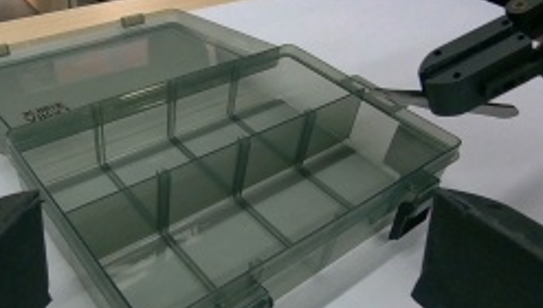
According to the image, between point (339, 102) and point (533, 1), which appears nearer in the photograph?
point (533, 1)

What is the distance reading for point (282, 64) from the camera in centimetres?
33.3

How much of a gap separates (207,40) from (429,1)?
0.949 ft

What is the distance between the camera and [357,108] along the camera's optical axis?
30.2cm

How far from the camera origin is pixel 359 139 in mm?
313

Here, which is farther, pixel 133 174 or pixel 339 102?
pixel 339 102

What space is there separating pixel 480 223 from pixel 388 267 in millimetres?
169

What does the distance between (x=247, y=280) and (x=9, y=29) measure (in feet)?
1.200

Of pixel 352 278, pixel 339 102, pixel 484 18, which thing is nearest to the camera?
pixel 352 278

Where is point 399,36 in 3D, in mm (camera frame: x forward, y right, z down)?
(481, 117, -110)

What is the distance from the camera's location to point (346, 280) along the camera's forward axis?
0.777 ft

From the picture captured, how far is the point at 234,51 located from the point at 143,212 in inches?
8.50

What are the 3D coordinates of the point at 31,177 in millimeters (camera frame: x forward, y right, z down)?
(197, -106, 10)

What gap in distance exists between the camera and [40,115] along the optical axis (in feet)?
0.927

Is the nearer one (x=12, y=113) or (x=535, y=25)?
(x=535, y=25)

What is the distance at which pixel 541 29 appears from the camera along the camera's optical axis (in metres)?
0.218

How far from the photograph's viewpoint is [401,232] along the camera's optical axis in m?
0.252

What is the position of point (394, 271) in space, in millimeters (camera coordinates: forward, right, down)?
(248, 60, 59)

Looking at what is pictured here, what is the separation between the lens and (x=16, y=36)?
1.321 feet

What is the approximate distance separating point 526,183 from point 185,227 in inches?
8.85

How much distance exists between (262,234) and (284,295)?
0.037 metres

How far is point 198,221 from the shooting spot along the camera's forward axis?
244 mm

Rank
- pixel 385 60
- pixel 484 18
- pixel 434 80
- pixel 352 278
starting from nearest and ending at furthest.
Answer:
pixel 434 80 < pixel 352 278 < pixel 385 60 < pixel 484 18
